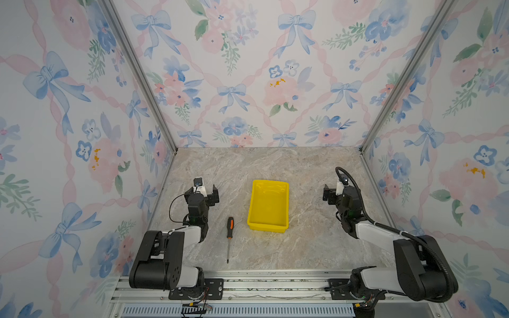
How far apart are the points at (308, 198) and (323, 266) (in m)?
0.318
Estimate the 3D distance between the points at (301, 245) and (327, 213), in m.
0.208
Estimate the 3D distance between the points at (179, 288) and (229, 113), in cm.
82.2
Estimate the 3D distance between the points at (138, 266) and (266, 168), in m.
0.795
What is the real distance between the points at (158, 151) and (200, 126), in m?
0.268
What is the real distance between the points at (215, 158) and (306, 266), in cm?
74.2
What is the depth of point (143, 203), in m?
0.947
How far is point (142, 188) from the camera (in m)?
0.925
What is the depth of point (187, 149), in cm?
123.0
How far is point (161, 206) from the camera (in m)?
0.987
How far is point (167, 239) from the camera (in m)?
0.503
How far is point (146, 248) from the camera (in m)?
0.463
